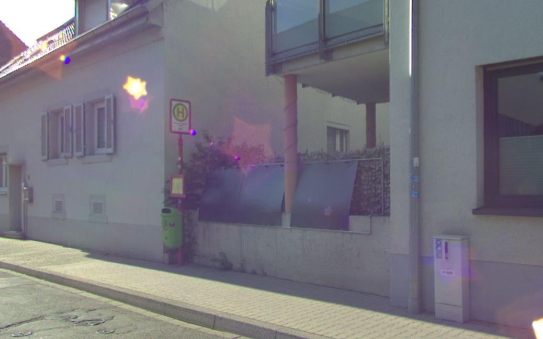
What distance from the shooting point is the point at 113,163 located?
11.4 meters

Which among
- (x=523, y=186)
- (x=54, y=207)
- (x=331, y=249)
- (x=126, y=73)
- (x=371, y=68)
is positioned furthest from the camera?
(x=54, y=207)

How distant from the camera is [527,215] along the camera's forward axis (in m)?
5.24

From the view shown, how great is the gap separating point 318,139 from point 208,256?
20.3 feet

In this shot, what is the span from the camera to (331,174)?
7661 mm

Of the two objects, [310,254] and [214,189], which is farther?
[214,189]

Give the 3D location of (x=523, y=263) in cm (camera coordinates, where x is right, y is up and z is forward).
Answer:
(256, -92, 522)

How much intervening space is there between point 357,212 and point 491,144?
80.7 inches

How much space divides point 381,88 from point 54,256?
24.9 ft

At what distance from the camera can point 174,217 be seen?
9.42 m

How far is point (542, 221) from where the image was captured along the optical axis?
512 centimetres

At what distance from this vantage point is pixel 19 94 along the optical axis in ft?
51.4

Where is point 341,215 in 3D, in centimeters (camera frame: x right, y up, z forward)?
(99, -63, 722)

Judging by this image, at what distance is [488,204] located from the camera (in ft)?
18.3

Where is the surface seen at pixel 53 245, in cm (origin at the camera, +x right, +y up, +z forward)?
(-540, -184, 1304)

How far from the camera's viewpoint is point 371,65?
308 inches

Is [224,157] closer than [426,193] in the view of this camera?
No

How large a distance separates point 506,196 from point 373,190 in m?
1.94

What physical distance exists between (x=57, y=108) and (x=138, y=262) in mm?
5852

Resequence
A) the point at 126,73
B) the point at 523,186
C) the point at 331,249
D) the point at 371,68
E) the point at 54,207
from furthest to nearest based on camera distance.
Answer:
the point at 54,207 > the point at 126,73 > the point at 371,68 > the point at 331,249 > the point at 523,186

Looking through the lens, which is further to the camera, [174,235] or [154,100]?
[154,100]

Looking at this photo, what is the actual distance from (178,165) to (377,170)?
4063 millimetres

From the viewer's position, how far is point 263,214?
848cm
